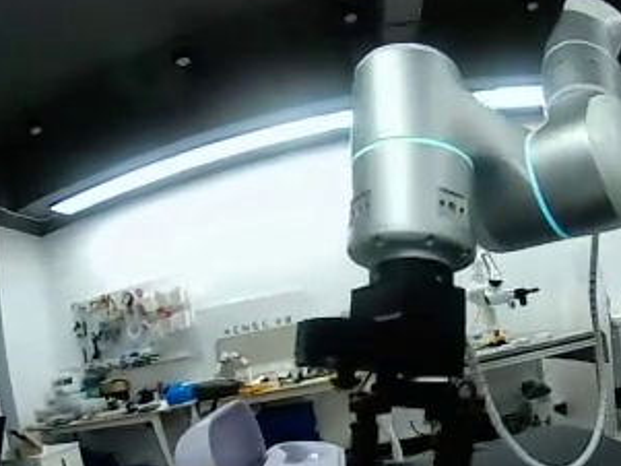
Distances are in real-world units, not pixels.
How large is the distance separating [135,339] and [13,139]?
7.074ft

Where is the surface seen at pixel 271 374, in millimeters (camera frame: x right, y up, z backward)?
(-269, -954, -2840)

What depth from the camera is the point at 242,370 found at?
2.88 meters

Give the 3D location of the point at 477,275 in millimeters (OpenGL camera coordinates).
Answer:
(1087, -237, -2697)

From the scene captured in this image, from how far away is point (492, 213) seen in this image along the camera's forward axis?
339 millimetres

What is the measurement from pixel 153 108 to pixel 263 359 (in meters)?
2.24

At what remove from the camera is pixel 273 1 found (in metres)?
2.77

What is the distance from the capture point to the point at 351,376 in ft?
0.85

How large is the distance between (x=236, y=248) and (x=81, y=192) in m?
1.32

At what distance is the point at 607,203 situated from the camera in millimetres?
270

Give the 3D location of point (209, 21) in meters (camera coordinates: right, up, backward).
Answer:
(-0.689, 1.559, -2.816)

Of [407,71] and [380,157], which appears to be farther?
[407,71]

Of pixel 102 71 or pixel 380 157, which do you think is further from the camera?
pixel 102 71

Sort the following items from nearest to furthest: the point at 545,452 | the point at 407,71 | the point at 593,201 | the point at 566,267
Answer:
the point at 593,201 < the point at 407,71 < the point at 545,452 < the point at 566,267

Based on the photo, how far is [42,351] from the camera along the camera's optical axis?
3.16m

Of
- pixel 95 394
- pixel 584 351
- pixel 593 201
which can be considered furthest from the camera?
pixel 95 394

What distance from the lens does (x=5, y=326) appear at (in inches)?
111.93

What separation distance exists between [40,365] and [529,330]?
3.87 meters

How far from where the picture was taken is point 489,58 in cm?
314.3

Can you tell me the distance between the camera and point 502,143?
319 mm

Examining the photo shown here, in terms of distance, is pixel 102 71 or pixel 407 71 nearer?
pixel 407 71

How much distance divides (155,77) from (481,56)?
2.53 meters

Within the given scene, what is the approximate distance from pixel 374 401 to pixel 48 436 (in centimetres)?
331.3
